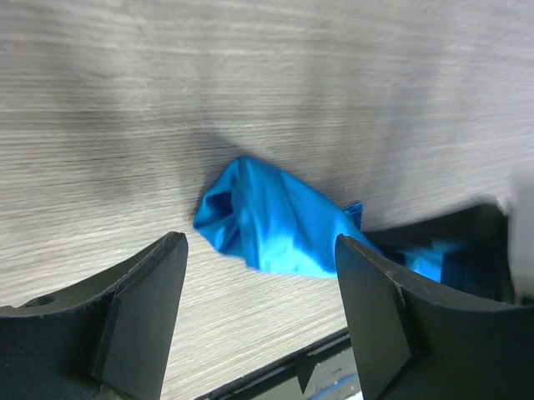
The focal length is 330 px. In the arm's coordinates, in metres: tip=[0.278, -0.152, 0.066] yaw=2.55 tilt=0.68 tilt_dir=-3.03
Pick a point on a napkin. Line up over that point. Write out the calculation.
Napkin: at (267, 222)
Where the gripper would land: (238, 222)
Gap right in the picture ≈ 0.013 m
Gap up in the picture ≈ -0.001 m
Picture right, in the arm's axes = (cos(yaw), sin(yaw)) = (cos(2.55), sin(2.55)) = (-0.830, 0.558)
Picture up, in the arm's axes = (-sin(yaw), cos(yaw)) = (-0.558, -0.830)
Move = gap right × picture right + gap up × picture up = 0.013 × (-0.830, 0.558) + (-0.001) × (-0.558, -0.830) = (-0.010, 0.008) m
Target = tip + move = (0.278, -0.152) + (-0.010, 0.008) = (0.268, -0.144) m
Length of the move = √((-0.010)² + 0.008²) = 0.013 m
Lined up before the move (within 0.02 m)? 0.013 < 0.02, so yes
